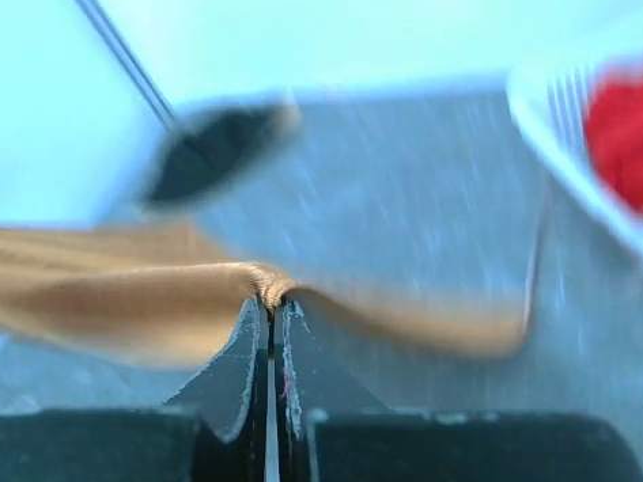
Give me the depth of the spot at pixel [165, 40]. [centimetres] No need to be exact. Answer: 100 centimetres
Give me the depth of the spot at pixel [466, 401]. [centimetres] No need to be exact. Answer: 51 centimetres
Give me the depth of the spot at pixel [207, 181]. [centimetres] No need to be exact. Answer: 87 centimetres
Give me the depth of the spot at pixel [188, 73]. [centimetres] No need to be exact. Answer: 104 centimetres
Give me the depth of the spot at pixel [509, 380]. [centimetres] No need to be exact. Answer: 51 centimetres
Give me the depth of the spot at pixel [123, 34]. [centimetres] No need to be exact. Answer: 103 centimetres
